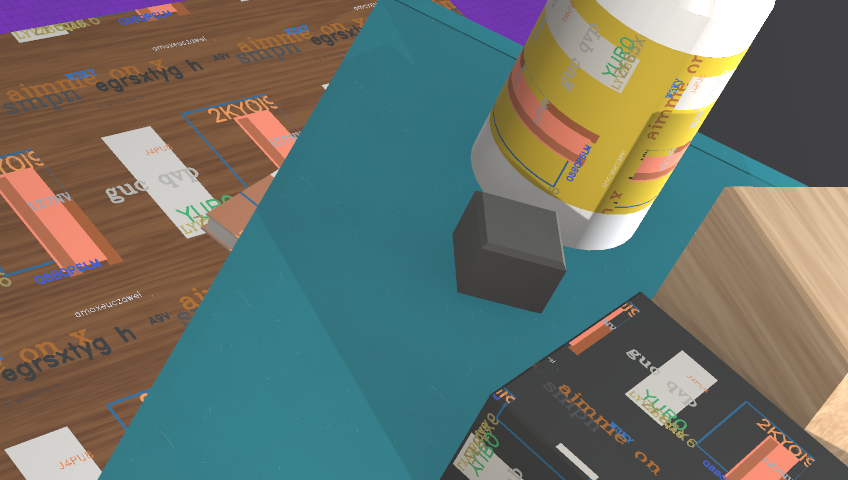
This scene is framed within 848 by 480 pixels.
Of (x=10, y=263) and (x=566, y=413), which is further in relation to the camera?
(x=10, y=263)

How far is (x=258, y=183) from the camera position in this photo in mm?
1002

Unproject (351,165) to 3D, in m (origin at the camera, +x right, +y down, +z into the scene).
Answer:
(-0.021, -0.022, 0.520)

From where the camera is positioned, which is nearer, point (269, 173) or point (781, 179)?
point (781, 179)

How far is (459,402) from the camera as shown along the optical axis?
464 mm

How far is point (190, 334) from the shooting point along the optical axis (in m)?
0.445

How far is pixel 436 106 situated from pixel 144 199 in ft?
1.460

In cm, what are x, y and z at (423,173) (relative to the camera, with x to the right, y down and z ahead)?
(0.0, -2.0, 53.0)

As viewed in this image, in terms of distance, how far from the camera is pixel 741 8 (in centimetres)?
48.2

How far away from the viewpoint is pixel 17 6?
7.105 ft

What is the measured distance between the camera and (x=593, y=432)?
412 mm

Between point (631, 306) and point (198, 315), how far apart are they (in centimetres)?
11.0

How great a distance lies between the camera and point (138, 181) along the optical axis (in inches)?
38.72

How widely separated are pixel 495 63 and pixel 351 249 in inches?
4.83

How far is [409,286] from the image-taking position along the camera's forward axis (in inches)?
19.30

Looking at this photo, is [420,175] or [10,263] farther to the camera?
[10,263]

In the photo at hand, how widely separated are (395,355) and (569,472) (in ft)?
0.262
